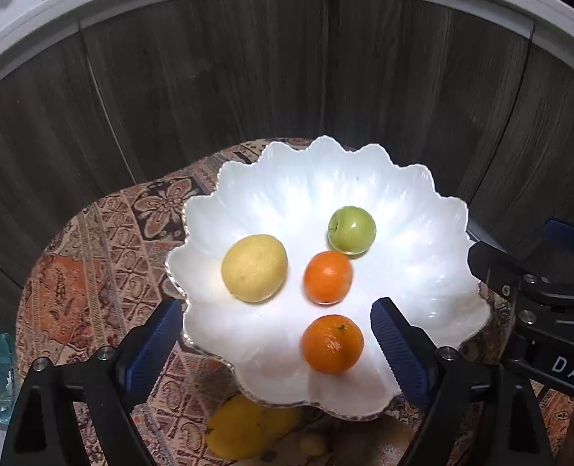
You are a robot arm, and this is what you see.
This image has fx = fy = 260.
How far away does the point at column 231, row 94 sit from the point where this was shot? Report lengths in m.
0.420 meters.

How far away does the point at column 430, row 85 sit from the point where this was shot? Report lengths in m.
0.311 meters.

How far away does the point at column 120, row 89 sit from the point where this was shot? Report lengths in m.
0.297 meters.

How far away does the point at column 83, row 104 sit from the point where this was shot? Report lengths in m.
0.271 meters.

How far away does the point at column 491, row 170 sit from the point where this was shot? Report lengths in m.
0.293 meters.

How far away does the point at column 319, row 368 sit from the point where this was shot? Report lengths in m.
0.174 meters.

